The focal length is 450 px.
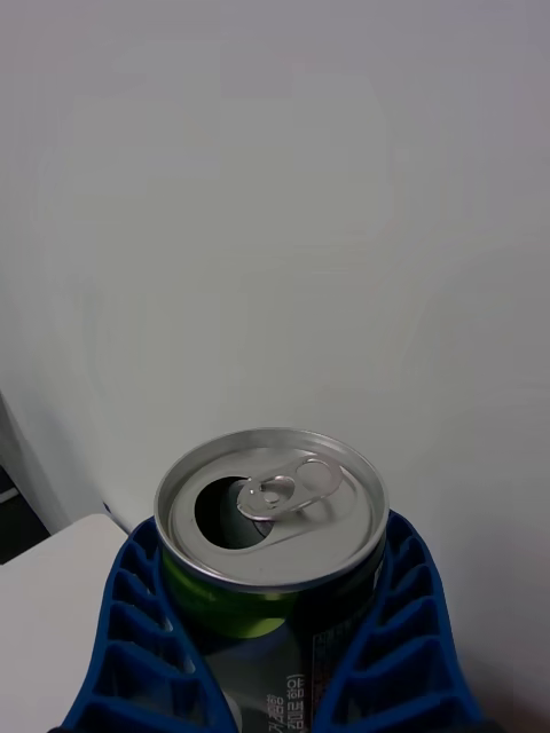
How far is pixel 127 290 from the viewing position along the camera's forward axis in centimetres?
39.3

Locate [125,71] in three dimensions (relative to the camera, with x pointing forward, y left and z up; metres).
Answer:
(0.271, 0.088, 0.182)

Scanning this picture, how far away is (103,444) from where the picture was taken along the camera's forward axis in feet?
2.19

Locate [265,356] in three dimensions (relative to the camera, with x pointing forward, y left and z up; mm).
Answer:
(279, 3, 8)

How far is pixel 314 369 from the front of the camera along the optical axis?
249 millimetres

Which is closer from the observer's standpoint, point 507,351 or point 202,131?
point 507,351

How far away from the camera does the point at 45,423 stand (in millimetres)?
997

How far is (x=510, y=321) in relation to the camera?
160 millimetres

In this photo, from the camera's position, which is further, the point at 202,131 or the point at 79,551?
the point at 79,551

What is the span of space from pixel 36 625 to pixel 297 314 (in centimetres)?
59.0

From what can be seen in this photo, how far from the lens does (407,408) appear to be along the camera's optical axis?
0.21 m

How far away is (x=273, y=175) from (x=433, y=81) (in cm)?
8.7

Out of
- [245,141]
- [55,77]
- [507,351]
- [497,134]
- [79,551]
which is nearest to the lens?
[497,134]

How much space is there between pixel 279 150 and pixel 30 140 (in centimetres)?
34.2

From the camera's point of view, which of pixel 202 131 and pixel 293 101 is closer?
pixel 293 101

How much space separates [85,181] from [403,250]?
0.30m

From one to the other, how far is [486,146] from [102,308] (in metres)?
0.40

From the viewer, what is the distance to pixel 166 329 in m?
0.37

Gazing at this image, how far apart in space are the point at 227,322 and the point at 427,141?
0.17 metres

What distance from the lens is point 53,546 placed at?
0.73 metres

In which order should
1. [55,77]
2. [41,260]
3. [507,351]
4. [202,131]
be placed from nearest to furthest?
[507,351] → [202,131] → [55,77] → [41,260]

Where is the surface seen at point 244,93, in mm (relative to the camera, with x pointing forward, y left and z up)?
(209, 12, 130)

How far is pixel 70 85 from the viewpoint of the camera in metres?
0.33
